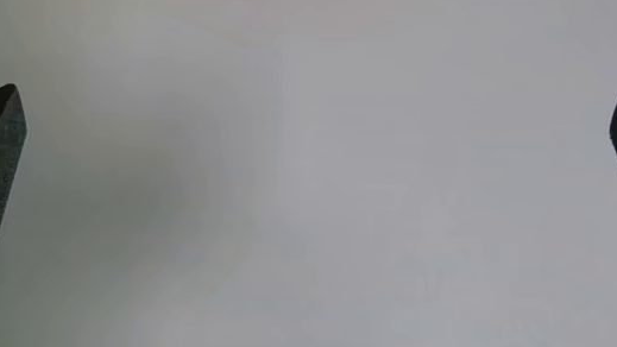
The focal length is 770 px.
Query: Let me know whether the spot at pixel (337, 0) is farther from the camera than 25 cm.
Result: yes
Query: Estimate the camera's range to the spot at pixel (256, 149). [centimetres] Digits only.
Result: 34.4
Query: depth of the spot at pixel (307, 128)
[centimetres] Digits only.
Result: 35.0
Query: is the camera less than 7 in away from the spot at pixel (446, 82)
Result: no
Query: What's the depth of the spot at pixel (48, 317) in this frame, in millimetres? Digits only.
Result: 314
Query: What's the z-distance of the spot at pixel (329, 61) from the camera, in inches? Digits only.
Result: 14.1
